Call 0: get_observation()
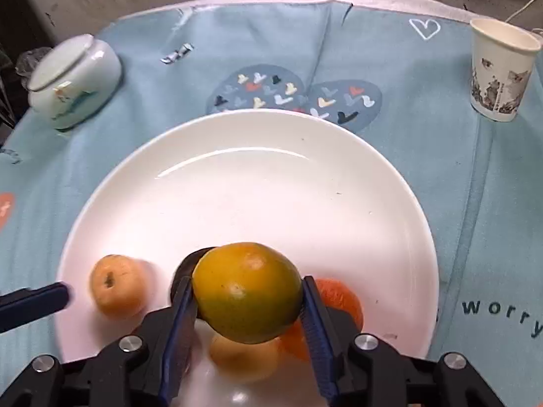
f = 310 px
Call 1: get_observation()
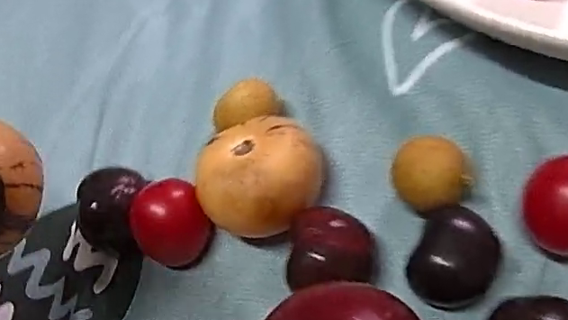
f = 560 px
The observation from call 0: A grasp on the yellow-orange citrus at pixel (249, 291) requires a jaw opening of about 3.8 centimeters.
